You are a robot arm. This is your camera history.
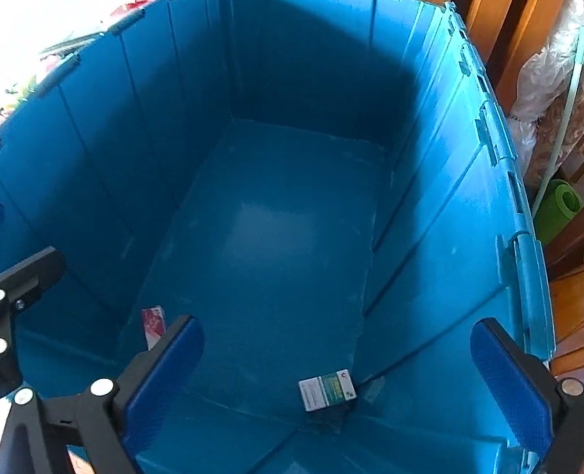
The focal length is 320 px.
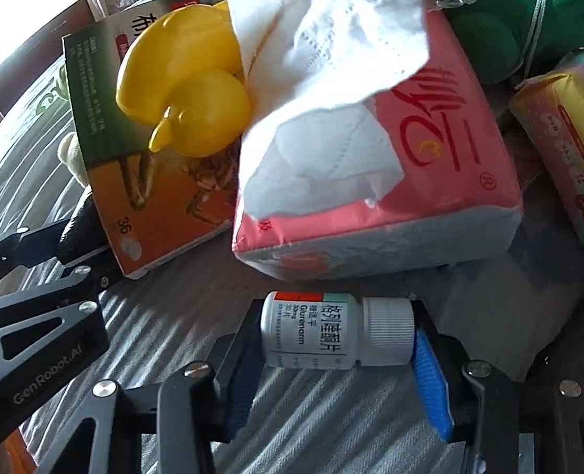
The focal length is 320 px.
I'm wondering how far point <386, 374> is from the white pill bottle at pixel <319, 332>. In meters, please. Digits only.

0.049

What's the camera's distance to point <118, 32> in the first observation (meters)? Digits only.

0.273

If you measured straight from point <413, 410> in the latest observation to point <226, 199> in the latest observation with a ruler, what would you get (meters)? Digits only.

0.133

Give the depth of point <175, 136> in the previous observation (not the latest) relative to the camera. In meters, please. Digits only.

0.453

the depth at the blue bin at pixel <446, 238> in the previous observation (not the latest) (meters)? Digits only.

0.213

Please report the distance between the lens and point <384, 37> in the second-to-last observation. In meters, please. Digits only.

0.420

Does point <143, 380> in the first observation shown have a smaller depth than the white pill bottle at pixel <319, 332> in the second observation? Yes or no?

yes

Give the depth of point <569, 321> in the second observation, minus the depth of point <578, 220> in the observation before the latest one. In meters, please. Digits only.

-0.490

